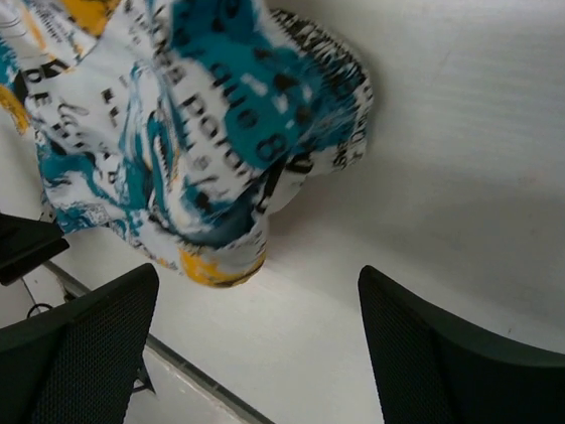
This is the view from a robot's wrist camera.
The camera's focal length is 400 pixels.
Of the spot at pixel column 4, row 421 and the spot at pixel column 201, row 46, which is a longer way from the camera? The spot at pixel column 201, row 46.
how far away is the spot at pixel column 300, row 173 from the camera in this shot 16.3 cm.
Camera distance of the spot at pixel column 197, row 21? 11.8 cm.
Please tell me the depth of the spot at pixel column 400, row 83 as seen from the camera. 15.3 cm.
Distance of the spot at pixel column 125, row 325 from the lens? 11.1 cm.
